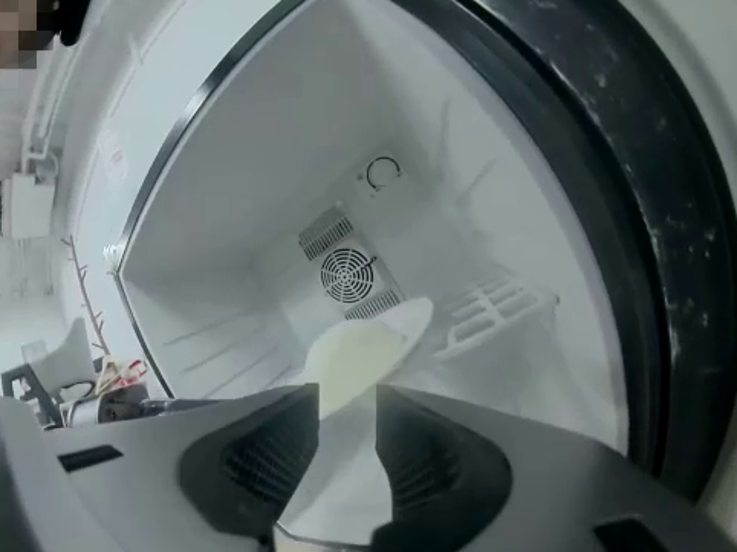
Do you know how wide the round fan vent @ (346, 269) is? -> approximately 7.7 cm
